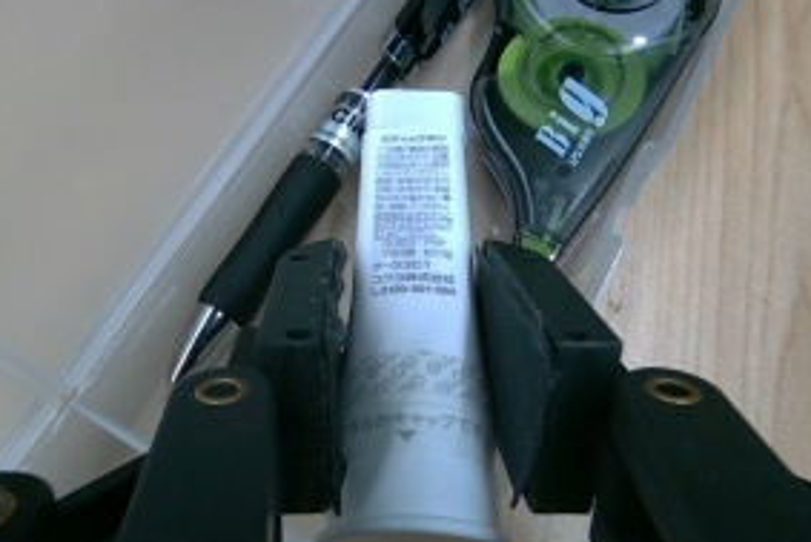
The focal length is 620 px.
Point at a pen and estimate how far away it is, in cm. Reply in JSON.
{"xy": [305, 187], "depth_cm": 13.3}
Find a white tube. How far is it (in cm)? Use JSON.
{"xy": [414, 531], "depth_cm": 7.9}
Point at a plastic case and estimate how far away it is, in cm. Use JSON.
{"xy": [38, 121], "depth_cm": 15.4}
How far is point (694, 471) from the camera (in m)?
0.06
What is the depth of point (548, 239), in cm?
12.3
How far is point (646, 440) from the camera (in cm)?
6.6
